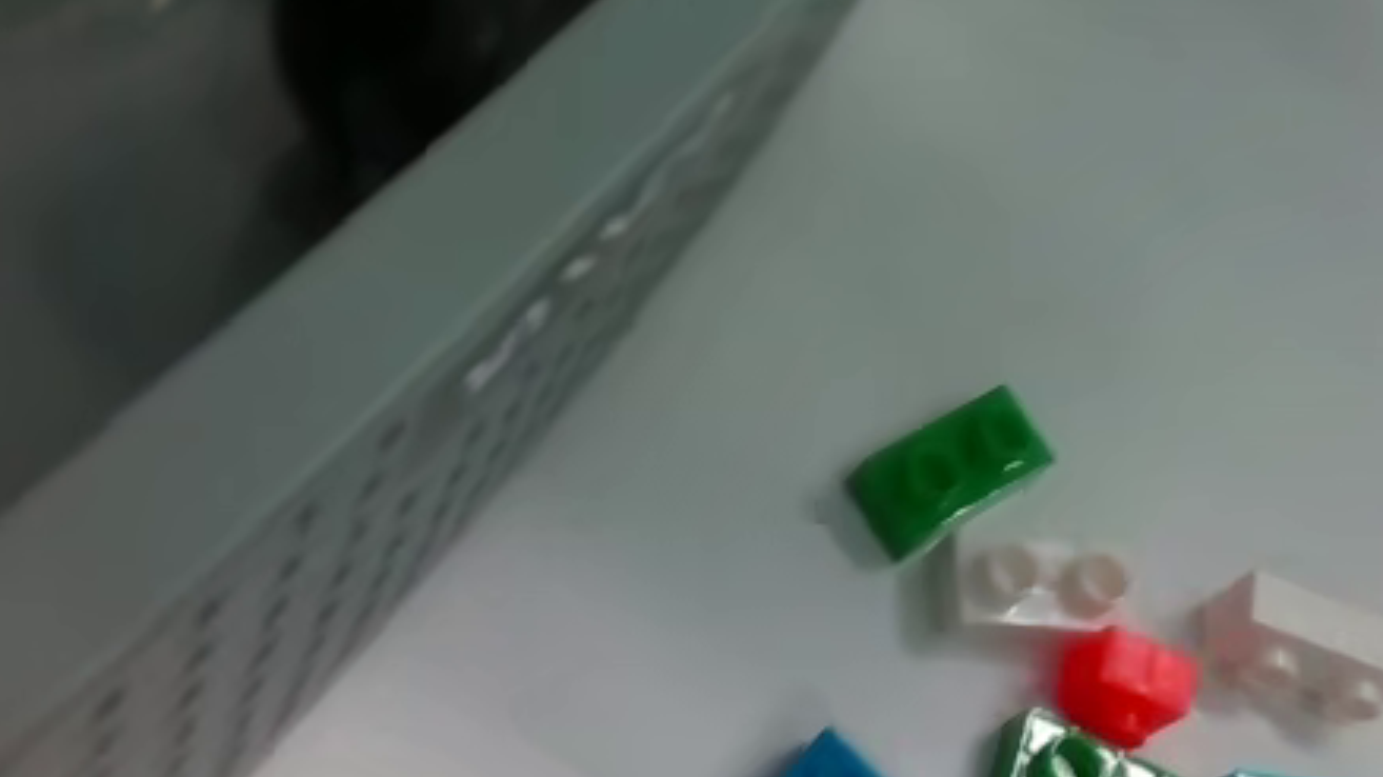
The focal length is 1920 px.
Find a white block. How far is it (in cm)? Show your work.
Pixel: (1008, 585)
Edge pixels: (948, 573), (1130, 583)
Size in the image = √((1130 − 948)² + (583 − 573)²) = 182 px
True size ≈ 2.9 cm
Distance from the camera = focal length × true size / size in the image = 1920 × 2.9 / 182 = 30.6 cm
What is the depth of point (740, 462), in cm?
30.2
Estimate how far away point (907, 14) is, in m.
0.359
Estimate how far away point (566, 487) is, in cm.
29.0
